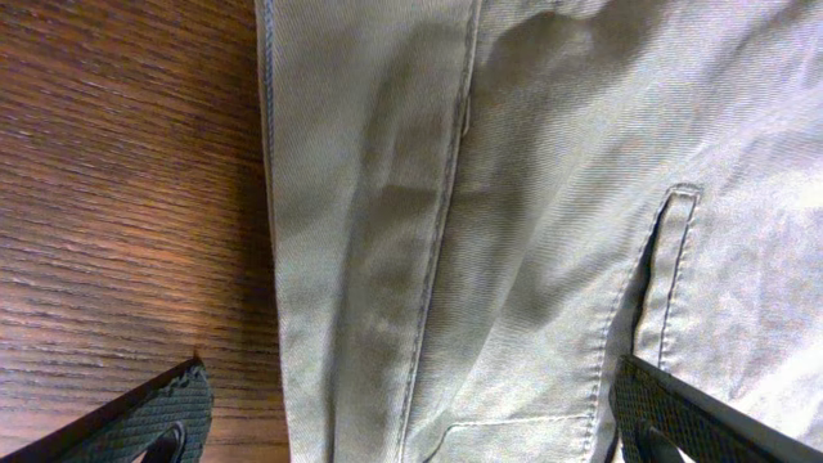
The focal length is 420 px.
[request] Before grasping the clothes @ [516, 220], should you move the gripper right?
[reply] yes
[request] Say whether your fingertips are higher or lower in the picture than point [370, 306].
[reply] lower
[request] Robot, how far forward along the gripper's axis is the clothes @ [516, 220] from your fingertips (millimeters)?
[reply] 29 mm
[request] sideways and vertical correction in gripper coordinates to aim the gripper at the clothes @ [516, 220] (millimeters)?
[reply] right 28 mm, up 27 mm
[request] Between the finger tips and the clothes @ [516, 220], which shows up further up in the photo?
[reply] the clothes @ [516, 220]
